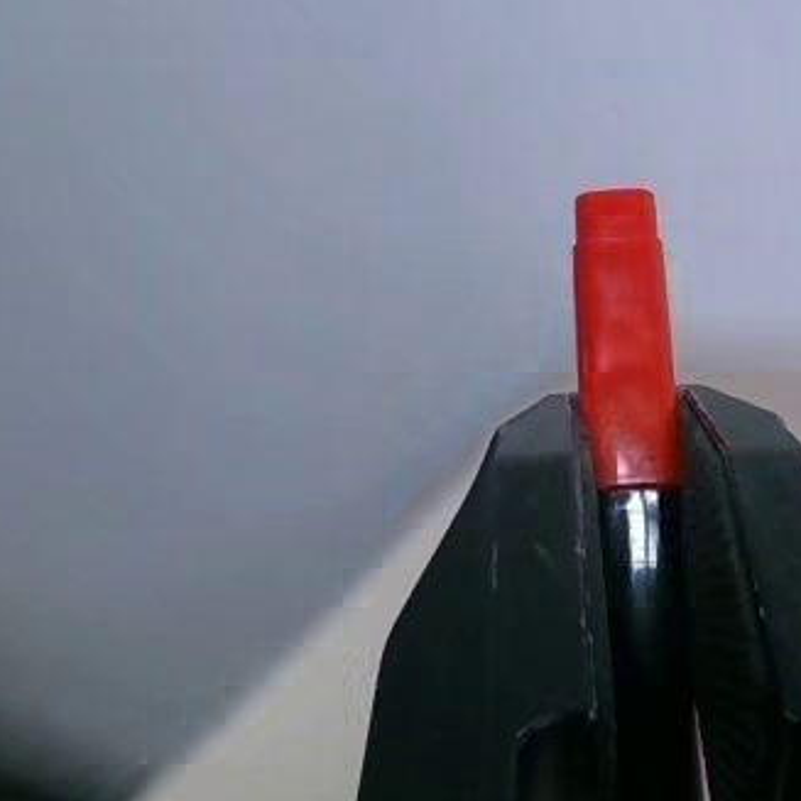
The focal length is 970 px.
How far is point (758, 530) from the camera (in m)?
0.069
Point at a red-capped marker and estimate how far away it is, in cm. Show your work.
Pixel: (613, 336)
Opposite edges: (577, 343), (672, 336)
Apparent size = sqrt((672 - 577)^2 + (343 - 336)^2) = 95 px
True size ≈ 1.0 cm
Depth = focal length * true size / apparent size = 970 * 1.0 / 95 = 10.2 cm
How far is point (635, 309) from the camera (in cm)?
10.2
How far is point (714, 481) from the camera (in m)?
0.075
